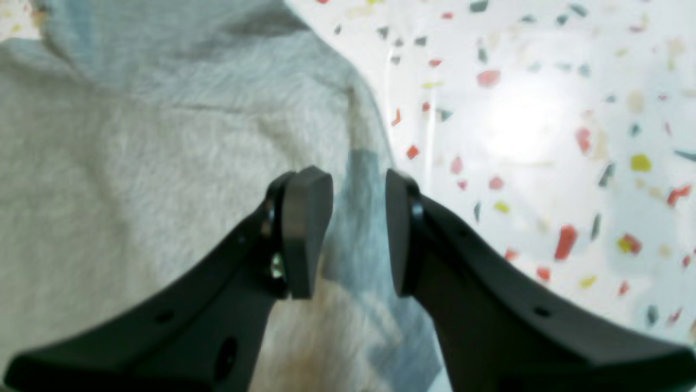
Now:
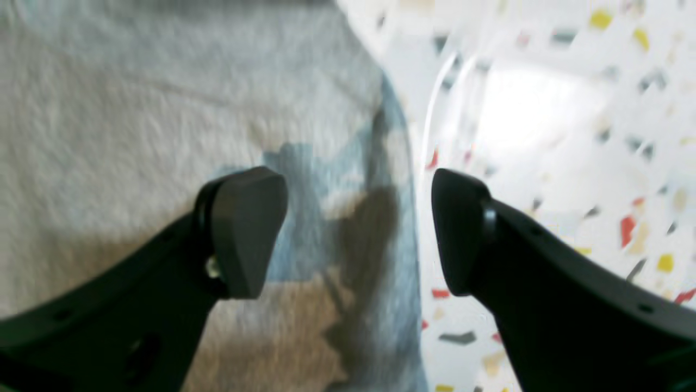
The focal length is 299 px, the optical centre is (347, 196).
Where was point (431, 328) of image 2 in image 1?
hidden
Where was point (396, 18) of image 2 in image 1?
[349, 23]
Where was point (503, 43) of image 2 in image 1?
[433, 21]
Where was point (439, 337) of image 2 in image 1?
hidden
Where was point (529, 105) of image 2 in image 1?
[464, 62]
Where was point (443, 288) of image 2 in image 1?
hidden
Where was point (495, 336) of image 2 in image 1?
hidden
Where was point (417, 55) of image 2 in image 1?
[368, 43]
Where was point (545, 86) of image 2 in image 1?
[474, 45]
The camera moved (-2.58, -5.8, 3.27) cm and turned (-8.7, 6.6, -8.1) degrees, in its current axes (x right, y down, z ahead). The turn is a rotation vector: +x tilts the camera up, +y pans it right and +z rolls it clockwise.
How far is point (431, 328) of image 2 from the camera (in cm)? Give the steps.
Same point in image 1: hidden, so can't triangulate
Depth by eye ≈ 15.7 cm
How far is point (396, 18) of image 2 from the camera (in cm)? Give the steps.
Same point in image 1: (349, 23)
Lens distortion: small
With the camera's turn undone = (349, 23) rotated by (8.7, -6.6, 8.1) degrees = (343, -44)
Shift in y = -44 − 18 = -62 px
Pixels from centre = -44 − 196 = -240 px
Depth = (focal length × move down − pixels from centre × move ahead) / shift = (299 × (-5.8) − (-240) × 3.27) / (-62) = (-1734.2 − (-784.8)) / (-62) = -949.4 / (-62) = 15.3 cm
